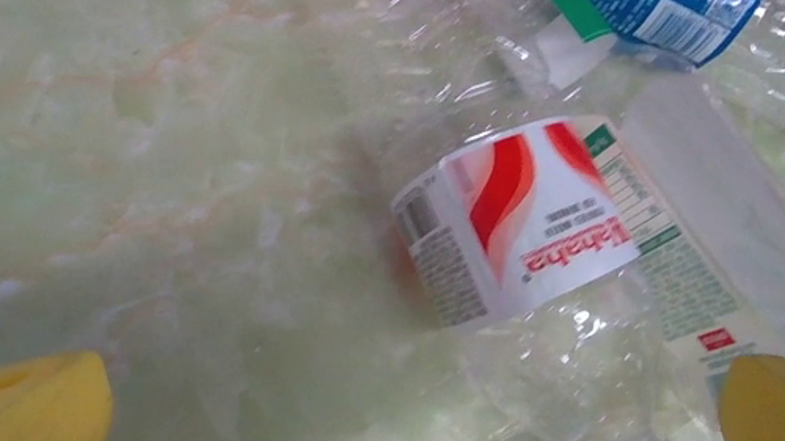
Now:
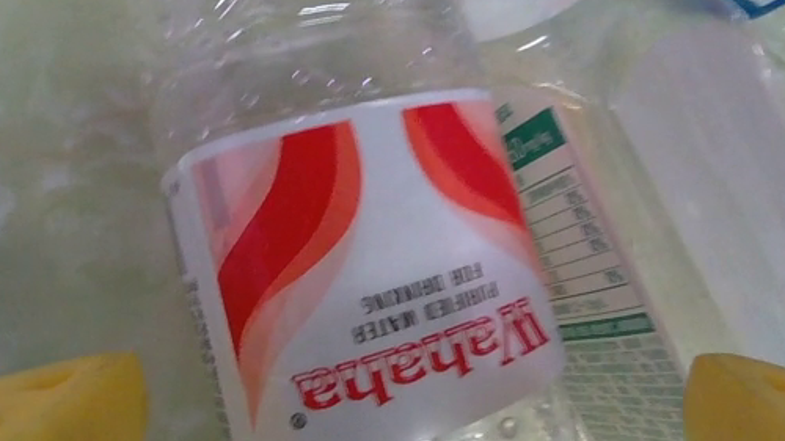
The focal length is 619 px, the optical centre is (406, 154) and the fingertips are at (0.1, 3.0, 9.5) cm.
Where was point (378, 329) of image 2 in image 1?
[556, 230]
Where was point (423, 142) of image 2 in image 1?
[556, 141]
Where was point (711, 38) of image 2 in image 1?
[678, 82]
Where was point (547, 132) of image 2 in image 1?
[603, 137]
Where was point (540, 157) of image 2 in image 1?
[602, 151]
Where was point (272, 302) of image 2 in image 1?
[502, 224]
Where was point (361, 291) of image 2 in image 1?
[545, 212]
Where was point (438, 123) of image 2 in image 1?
[560, 132]
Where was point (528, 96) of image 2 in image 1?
[589, 118]
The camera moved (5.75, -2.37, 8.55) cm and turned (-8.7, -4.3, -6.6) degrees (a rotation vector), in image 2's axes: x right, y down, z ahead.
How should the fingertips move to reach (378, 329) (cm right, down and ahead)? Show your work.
Match in image 1: (556, 230)
Lens distortion: small
With the camera's turn undone = (556, 230) rotated by (8.7, 4.3, 6.6) degrees = (600, 156)
Shift in x = 600 − 378 = 222 px
Pixels from centre = 600 − 406 = 194 px
Depth = (focal length × move right − pixels from centre × move ahead) / shift = (619 × 5.75 − 194 × 8.55) / 222 = (3559.25 − 1658.7) / 222 = 1900.55 / 222 = 8.6 cm
Right of the camera = (x − centre x) × depth / focal length = (378 − 406) × 8.6 / 619 = -0.4 cm
Down from the camera = (y − centre y) × depth / focal length = (329 − 154) × 8.6 / 619 = 2.4 cm
From the fingertips = (right, down, depth) − fingertips = (-0.4, 2.4, 8.6) − (0.1, 3.0, 9.5) = (-0.5, -0.6, -0.9) cm
Would the fingertips close on that exact spot? yes
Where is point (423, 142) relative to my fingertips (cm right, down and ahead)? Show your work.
Match in image 1: (556, 141)
Lens distortion: small
With the camera's turn undone = (556, 141) rotated by (8.7, 4.3, 6.6) degrees = (615, 66)
Shift in x = 615 − 423 = 192 px
Pixels from centre = 615 − 406 = 209 px
Depth = (focal length × move right − pixels from centre × move ahead) / shift = (619 × 5.75 − 209 × 8.55) / 192 = (3559.25 − 1786.95) / 192 = 1772.3 / 192 = 9.2 cm
Right of the camera = (x − centre x) × depth / focal length = (423 − 406) × 9.2 / 619 = 0.3 cm
Down from the camera = (y − centre y) × depth / focal length = (142 − 154) × 9.2 / 619 = -0.2 cm
From the fingertips = (right, down, depth) − fingertips = (0.3, -0.2, 9.2) − (0.1, 3.0, 9.5) = (0.2, -3.2, -0.3) cm
Would the fingertips close on that exact spot? no
